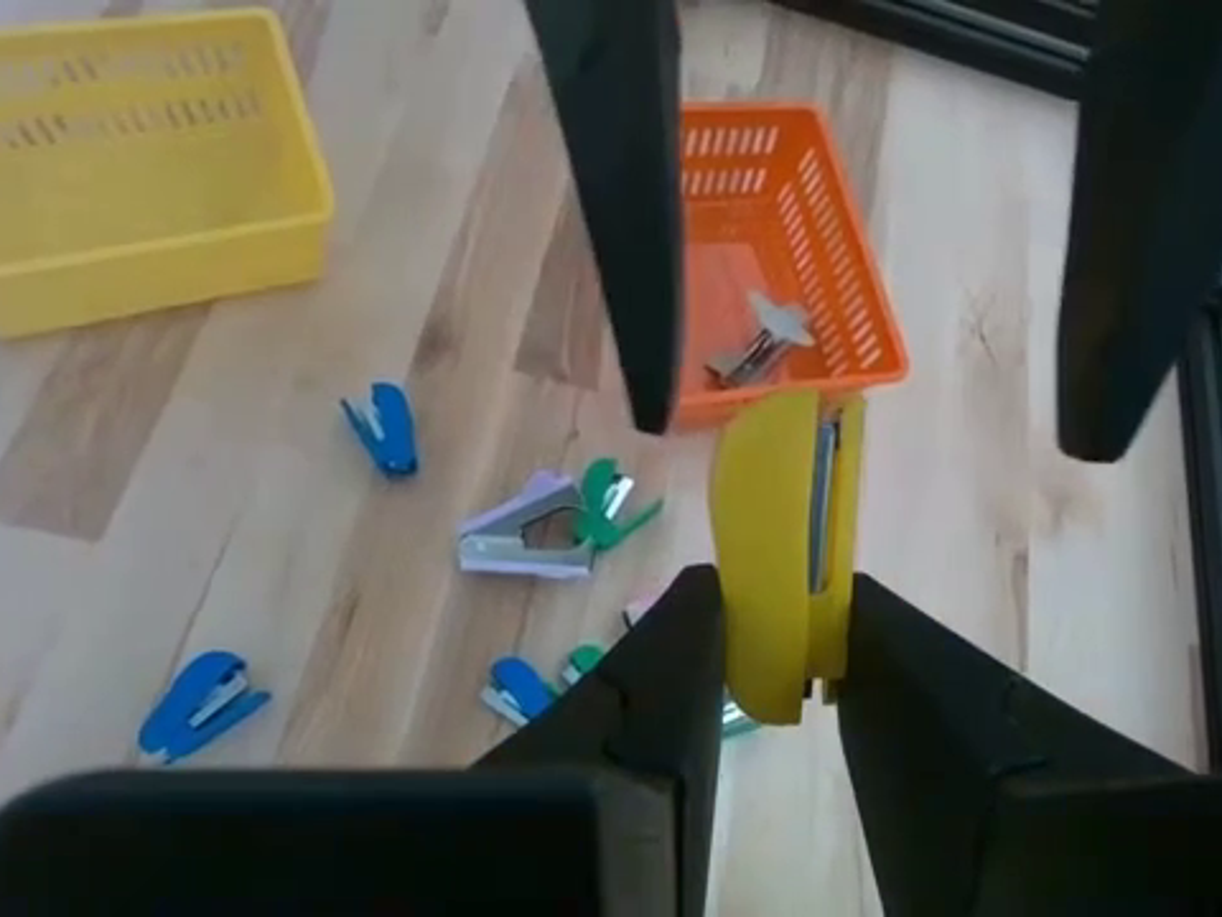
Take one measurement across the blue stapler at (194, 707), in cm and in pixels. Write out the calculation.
True size ≈ 2.4 cm
Opposite edges: (176, 680), (215, 737)
Size in pixels = √((215 - 176)² + (737 - 680)²) = 69 px
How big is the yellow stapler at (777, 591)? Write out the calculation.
True size ≈ 3.8 cm
Opposite edges: (768, 722), (791, 392)
Size in pixels = √((791 - 768)² + (722 - 392)²) = 331 px
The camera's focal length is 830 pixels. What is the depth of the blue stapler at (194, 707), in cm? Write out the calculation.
Depth = focal length · true size / size in pixels = 830 · 2.4 / 69 = 28.9 cm
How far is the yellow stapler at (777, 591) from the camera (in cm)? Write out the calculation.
Depth = focal length · true size / size in pixels = 830 · 3.8 / 331 = 9.5 cm
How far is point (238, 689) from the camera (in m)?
0.30
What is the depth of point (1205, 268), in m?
0.09
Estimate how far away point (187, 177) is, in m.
0.38
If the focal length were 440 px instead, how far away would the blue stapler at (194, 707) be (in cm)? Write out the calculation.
Depth = focal length · true size / size in pixels = 440 · 2.4 / 69 = 15.3 cm
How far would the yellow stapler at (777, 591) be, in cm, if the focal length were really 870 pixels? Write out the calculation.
Depth = focal length · true size / size in pixels = 870 · 3.8 / 331 = 10.0 cm
